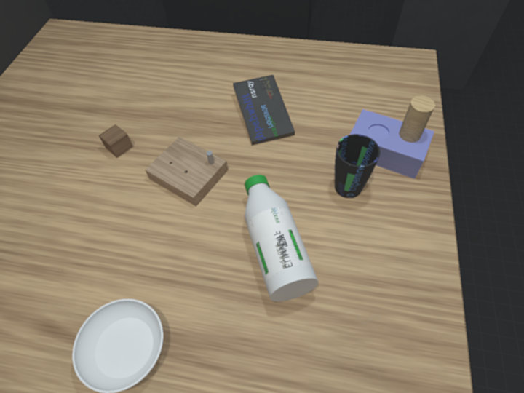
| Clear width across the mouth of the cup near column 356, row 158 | 0.046 m |
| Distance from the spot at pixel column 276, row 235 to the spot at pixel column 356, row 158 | 0.160 m |
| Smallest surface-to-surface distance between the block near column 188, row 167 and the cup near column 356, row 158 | 0.144 m |
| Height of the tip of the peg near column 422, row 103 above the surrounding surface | 0.054 m |
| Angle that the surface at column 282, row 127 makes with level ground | 10 deg |
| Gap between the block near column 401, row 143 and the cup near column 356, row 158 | 0.029 m |
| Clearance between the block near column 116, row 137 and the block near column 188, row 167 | 0.060 m |
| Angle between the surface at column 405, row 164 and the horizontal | 90 deg |
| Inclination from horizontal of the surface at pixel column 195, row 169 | 0 deg |
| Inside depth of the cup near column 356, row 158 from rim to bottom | 0.069 m |
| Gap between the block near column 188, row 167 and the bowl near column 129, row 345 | 0.140 m |
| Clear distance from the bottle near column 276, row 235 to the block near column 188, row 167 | 0.047 m |
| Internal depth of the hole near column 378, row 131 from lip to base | 0.003 m |
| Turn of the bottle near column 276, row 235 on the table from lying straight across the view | 73 deg |
